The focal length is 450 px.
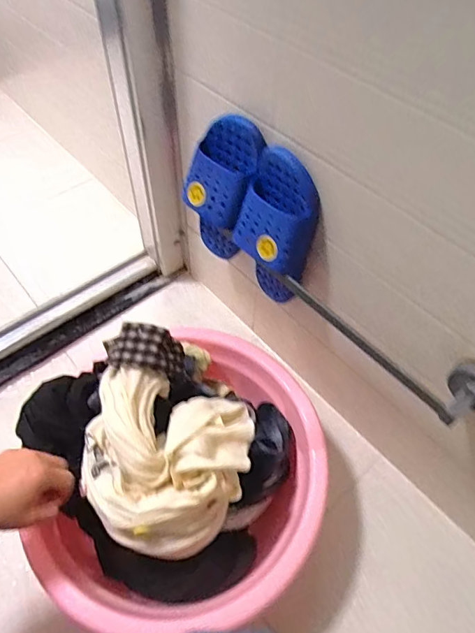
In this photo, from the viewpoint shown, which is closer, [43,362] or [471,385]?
[471,385]

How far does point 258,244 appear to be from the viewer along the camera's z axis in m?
0.584

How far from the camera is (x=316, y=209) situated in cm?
55.2

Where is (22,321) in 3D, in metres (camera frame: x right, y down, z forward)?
(-0.403, 0.009, 0.850)

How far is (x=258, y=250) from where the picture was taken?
58.6cm

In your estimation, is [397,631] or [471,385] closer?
[471,385]

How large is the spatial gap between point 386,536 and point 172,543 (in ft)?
1.183

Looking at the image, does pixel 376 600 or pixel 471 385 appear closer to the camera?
pixel 471 385

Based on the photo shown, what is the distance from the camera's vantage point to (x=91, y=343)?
0.891 metres

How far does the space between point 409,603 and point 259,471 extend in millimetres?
290

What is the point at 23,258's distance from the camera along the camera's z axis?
1290 millimetres

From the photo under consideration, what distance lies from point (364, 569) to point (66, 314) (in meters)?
0.665

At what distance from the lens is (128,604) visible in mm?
544

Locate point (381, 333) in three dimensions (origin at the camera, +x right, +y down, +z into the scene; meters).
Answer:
(0.189, 0.022, 0.594)

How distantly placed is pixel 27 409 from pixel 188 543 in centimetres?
27.1

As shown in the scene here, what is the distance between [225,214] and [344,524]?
1.667 ft

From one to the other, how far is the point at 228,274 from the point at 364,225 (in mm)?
408

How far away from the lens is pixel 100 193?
46.43 inches

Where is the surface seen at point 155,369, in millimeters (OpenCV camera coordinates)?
(-100, 64, 558)

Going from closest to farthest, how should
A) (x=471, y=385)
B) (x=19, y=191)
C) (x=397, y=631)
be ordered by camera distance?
(x=471, y=385) < (x=397, y=631) < (x=19, y=191)

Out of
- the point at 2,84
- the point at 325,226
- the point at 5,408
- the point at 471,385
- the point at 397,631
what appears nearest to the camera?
the point at 471,385

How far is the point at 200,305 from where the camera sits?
949 millimetres

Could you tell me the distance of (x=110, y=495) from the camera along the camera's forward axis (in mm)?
508
